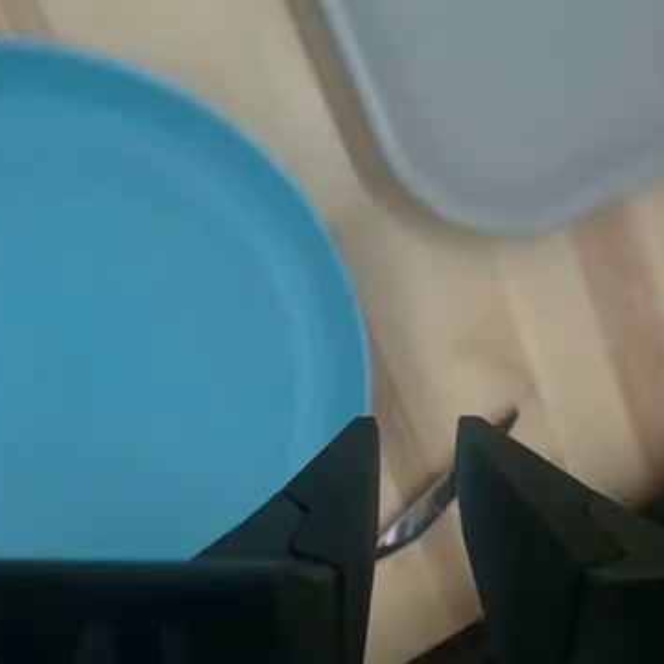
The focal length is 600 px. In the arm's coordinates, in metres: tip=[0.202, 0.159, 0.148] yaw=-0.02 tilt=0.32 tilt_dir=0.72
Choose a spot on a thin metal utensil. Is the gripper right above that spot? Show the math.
Thin metal utensil: pixel (404, 522)
Where the gripper would land: (298, 328)
Gap right in the image ≈ 0.053 m
Gap up in the image ≈ -0.100 m
Image right, in the arm's axes = (cos(yaw), sin(yaw)) = (cos(-0.02), sin(-0.02)) = (1.000, -0.020)
Image up, in the arm's axes = (-sin(yaw), cos(yaw)) = (0.020, 1.000)
Move = gap right · image right + gap up · image up = 0.053 · (1.000, -0.020) + (-0.100) · (0.020, 1.000) = (0.051, -0.101) m
New position = tip + move = (0.202, 0.159) + (0.051, -0.101) = (0.253, 0.058) m
Distance to move = √(0.051² + (-0.101)²) = 0.113 m
Lined up (within 0.02 m)? 0.113 ≥ 0.02, so no
